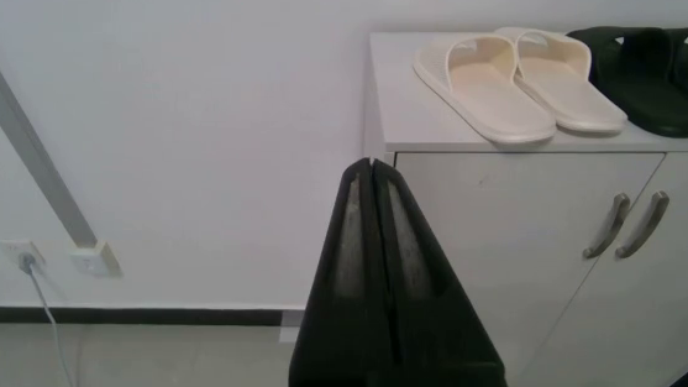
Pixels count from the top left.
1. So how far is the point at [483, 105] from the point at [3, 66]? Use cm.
About 61.7 cm
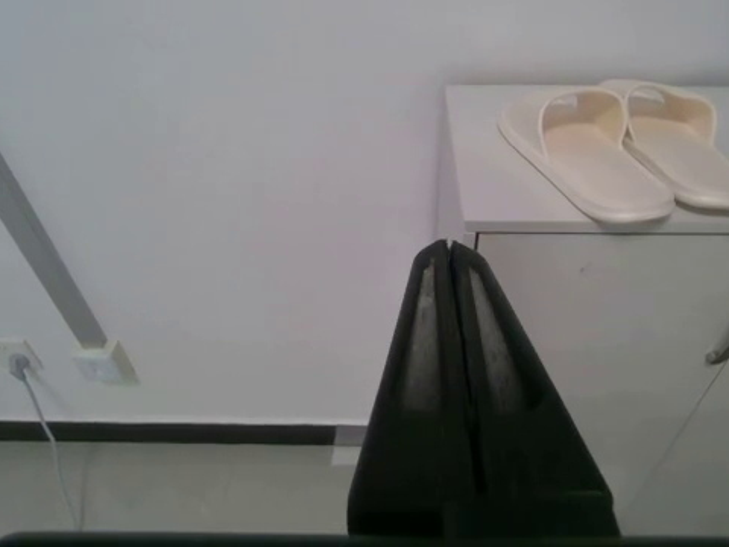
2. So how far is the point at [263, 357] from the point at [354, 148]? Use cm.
About 39.0 cm
